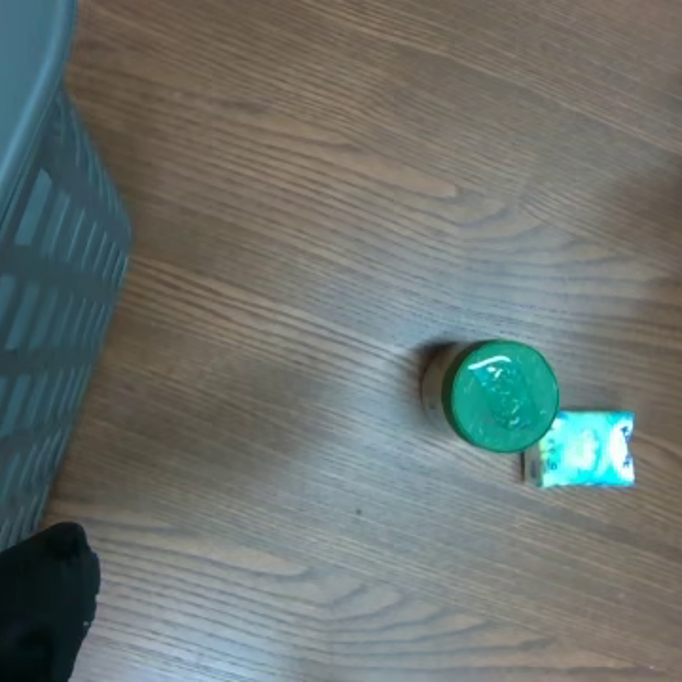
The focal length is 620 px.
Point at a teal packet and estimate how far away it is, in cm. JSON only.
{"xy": [580, 455], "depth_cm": 41.6}
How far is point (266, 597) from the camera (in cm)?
41.1
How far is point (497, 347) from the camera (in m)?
0.354
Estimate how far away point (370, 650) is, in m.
0.421
